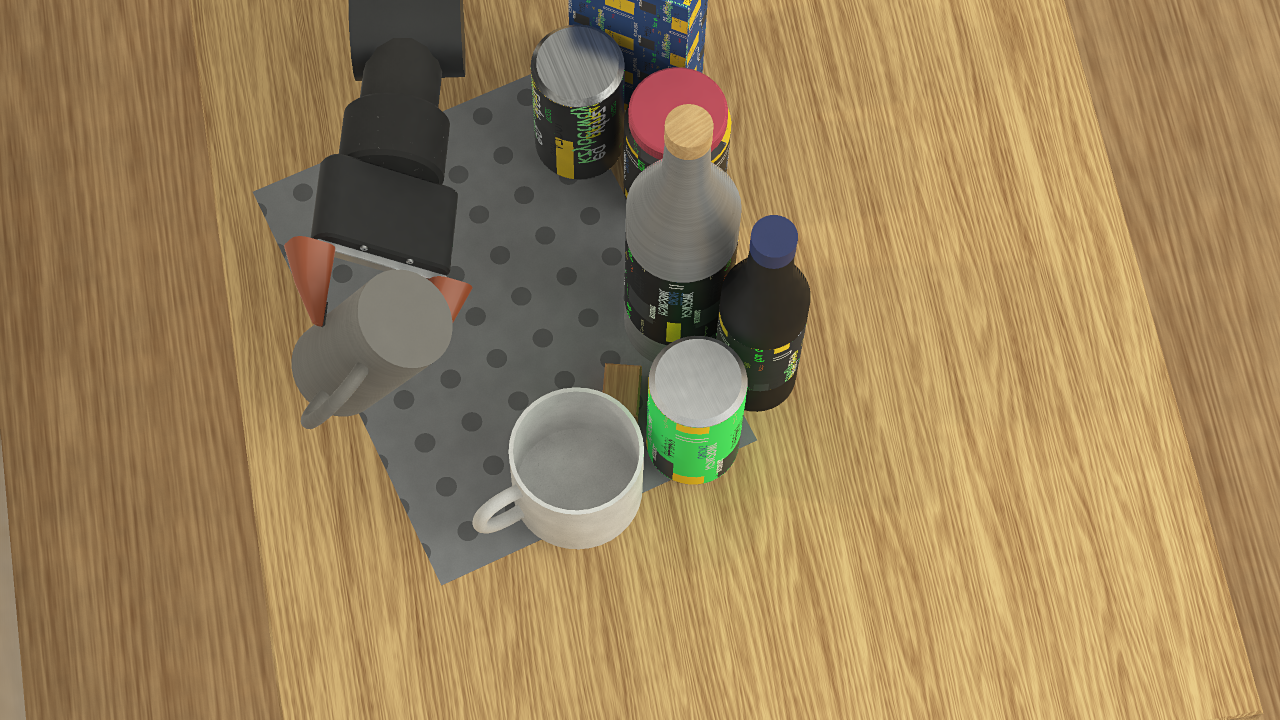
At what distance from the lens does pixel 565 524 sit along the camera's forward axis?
169.8 cm

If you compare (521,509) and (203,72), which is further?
(203,72)

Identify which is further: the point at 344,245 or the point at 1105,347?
the point at 1105,347

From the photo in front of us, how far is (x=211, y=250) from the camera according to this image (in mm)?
2760

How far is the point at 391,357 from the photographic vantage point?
1.610 m

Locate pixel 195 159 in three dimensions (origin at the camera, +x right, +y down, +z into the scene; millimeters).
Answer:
(-498, -225, 2803)

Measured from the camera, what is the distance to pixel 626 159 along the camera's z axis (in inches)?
70.48

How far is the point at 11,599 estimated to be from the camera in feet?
8.479

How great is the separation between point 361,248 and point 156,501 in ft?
3.445

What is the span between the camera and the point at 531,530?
1750 millimetres

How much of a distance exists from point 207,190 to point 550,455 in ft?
3.712

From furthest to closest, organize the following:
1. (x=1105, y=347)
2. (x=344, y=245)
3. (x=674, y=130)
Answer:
(x=1105, y=347), (x=344, y=245), (x=674, y=130)

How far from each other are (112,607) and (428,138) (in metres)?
1.071

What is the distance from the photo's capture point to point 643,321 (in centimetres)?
174.5

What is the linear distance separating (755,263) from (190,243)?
1296 mm

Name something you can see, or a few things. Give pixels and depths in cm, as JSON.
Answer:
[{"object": "can", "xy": [578, 101], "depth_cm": 174.5}]

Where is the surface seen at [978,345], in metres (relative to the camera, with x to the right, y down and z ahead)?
(0.245, -0.010, 1.810)

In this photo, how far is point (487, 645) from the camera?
5.644 feet
